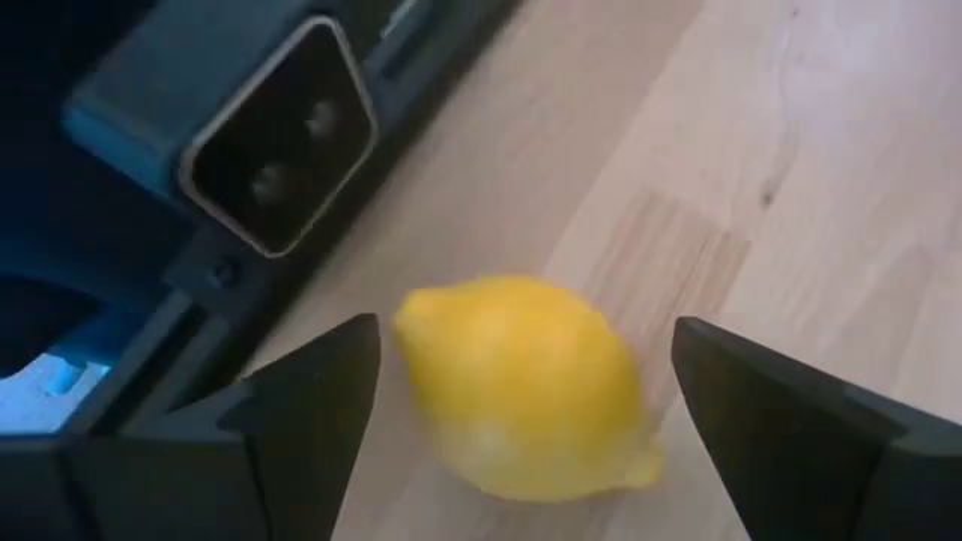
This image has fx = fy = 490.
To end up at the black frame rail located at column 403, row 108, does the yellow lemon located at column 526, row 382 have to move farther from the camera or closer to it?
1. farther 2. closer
1. farther
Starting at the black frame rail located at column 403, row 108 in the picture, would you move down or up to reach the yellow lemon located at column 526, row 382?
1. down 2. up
1. down
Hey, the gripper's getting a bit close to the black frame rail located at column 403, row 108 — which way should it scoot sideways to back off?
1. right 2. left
1. right
